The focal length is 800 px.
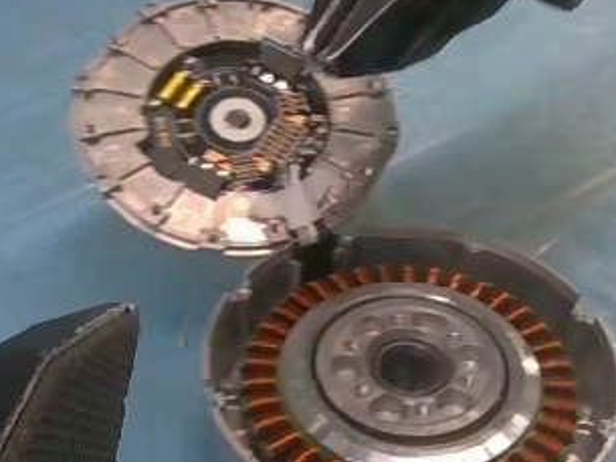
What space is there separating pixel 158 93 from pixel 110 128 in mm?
18

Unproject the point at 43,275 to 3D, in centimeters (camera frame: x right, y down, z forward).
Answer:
(-8.5, 1.5, 25.8)

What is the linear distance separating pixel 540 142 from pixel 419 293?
0.484ft

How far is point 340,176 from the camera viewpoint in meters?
0.22

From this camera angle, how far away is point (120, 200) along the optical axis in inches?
8.45

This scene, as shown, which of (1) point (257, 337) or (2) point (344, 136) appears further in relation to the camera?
(2) point (344, 136)

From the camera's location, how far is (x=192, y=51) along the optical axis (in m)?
0.24

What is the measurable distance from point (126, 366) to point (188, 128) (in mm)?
138

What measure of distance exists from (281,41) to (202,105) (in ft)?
0.10

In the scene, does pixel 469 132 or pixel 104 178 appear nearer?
pixel 104 178

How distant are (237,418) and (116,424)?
8.3cm

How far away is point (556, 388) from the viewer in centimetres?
18.1

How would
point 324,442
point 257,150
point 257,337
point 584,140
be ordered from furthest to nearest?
point 584,140, point 257,150, point 257,337, point 324,442

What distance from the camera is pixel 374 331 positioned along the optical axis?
19.2 cm

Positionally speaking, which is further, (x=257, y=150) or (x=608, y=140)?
(x=608, y=140)

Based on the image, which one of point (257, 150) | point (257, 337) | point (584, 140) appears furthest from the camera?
point (584, 140)

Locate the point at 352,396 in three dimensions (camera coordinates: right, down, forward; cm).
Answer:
(1.0, 3.7, 17.5)

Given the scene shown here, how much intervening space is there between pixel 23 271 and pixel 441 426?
155 millimetres

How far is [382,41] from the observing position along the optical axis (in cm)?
16.3

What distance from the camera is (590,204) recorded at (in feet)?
0.95

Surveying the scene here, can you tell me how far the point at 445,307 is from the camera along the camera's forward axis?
0.20 metres

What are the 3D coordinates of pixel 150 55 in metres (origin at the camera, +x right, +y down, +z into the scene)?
(-0.046, -0.051, 0.234)

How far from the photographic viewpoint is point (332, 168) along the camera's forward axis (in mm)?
223
